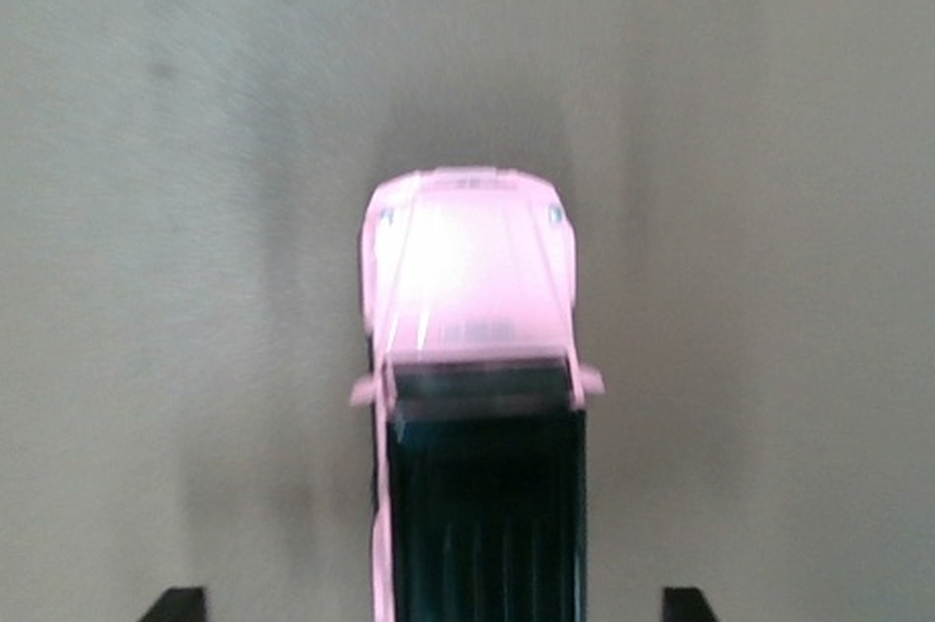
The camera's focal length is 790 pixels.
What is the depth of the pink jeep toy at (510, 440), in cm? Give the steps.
Real span ≈ 3.9 cm
Edge pixels: (376, 455), (583, 433)
Span in the image = √((583 − 376)² + (455 − 433)²) = 208 px
Distance from the camera = focal length × real span / span in the image = 790 × 3.9 / 208 = 14.8 cm
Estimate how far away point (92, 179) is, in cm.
18.9
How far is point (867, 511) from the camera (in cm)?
22.6
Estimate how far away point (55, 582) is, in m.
0.198
